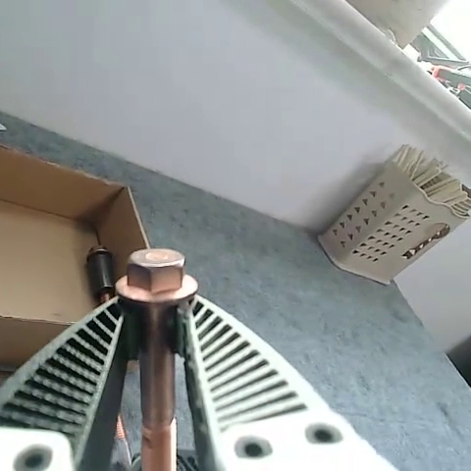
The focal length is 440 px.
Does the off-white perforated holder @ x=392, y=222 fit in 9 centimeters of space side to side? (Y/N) N.
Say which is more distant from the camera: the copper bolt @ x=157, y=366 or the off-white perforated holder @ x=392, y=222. off-white perforated holder
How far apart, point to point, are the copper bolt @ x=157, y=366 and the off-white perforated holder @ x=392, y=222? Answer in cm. 58.5
